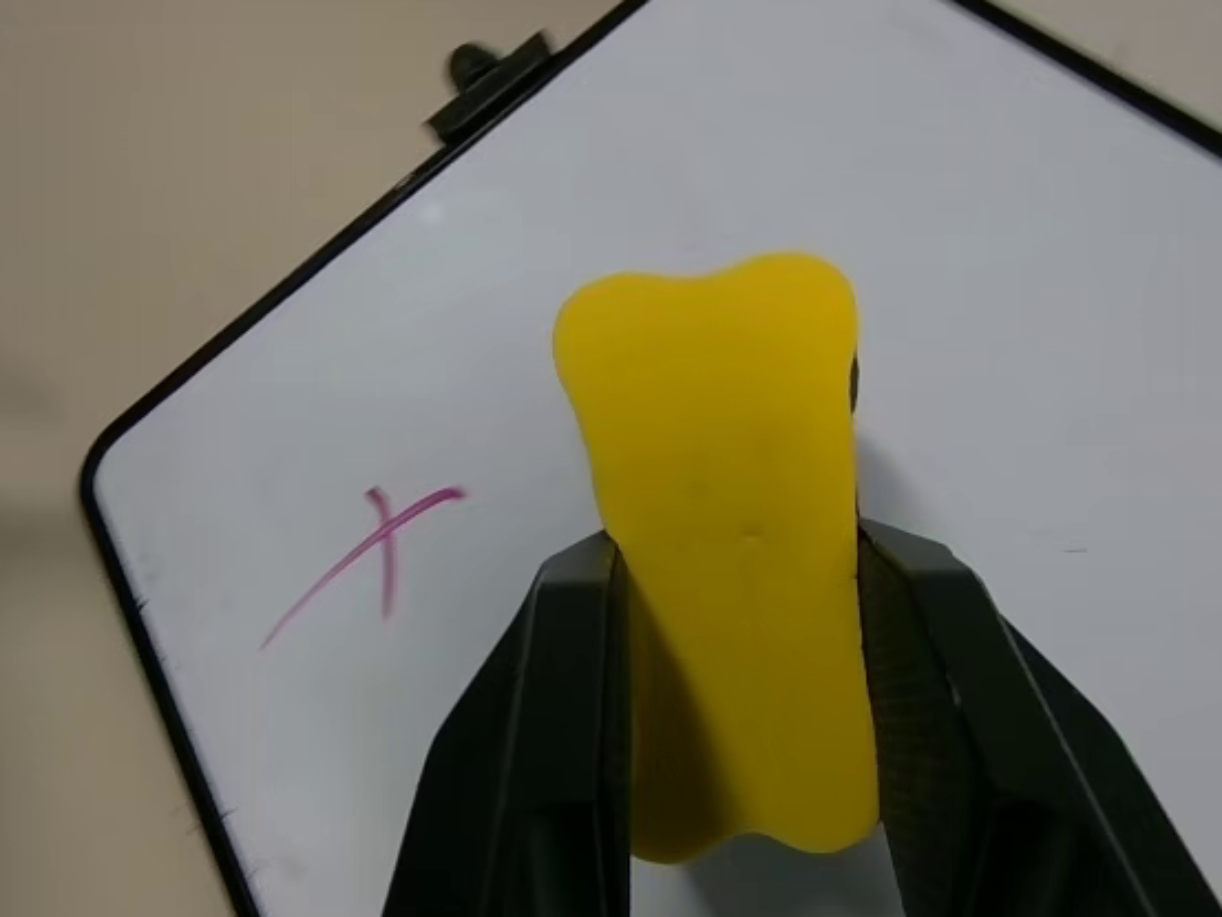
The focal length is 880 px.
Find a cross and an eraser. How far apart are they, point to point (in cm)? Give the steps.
Cross: at (387, 535), depth: about 15.6 cm
Eraser: at (730, 535), depth: about 9.3 cm
Difference across the image: about 5.6 cm
Depth difference = 15.6 - 9.3 = 6.3 cm
Total distance = sqrt(difference across the image^2 + depth difference^2) = sqrt(5.6^2 + 6.3^2) = 8.4 cm
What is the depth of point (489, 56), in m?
0.186
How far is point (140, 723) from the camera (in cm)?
15.8
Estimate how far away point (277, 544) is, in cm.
16.1
